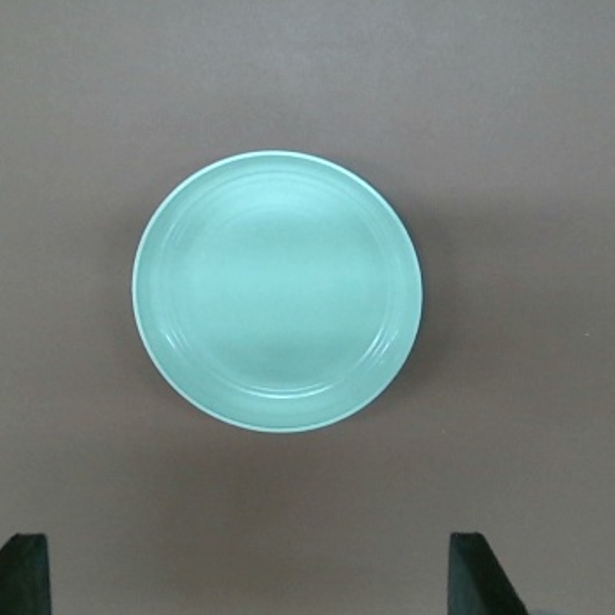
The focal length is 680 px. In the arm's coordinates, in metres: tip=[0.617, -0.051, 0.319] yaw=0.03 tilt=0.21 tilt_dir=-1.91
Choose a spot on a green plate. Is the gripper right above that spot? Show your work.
Green plate: at (278, 271)
Where the gripper would land: (312, 253)
Offset right in the image ≈ -0.024 m
Offset up in the image ≈ -0.013 m
Image right, in the arm's axes = (cos(yaw), sin(yaw)) = (cos(0.03), sin(0.03)) = (1.000, 0.030)
Image up, in the arm's axes = (-sin(yaw), cos(yaw)) = (-0.030, 1.000)
Move = offset right × image right + offset up × image up = -0.024 × (1.000, 0.030) + (-0.013) × (-0.030, 1.000) = (-0.024, -0.014) m
New position = tip + move = (0.617, -0.051) + (-0.024, -0.014) = (0.593, -0.065) m
Distance to move = √((-0.024)² + (-0.014)²) = 0.028 m
Lined up (within 0.02 m)? 0.028 ≥ 0.02, so no
